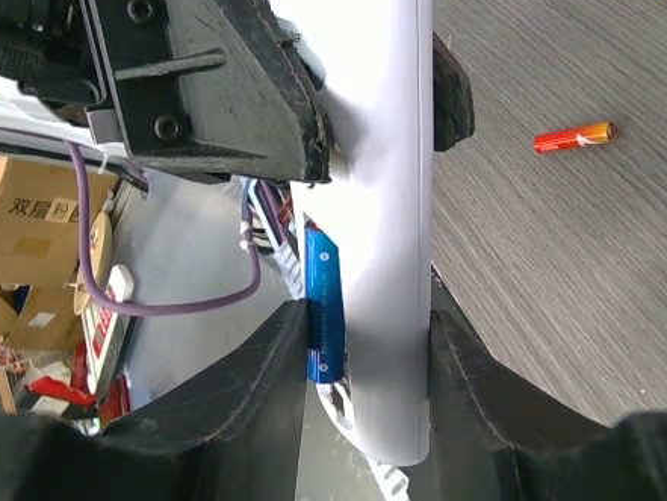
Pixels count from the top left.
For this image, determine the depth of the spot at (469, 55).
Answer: 366 millimeters.
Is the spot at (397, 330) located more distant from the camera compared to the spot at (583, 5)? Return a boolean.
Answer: False
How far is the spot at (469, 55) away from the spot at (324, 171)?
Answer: 295 millimeters.
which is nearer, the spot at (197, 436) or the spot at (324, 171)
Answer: The spot at (197, 436).
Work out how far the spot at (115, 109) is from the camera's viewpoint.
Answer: 161 millimeters.
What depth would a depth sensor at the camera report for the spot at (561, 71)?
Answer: 311 millimeters.
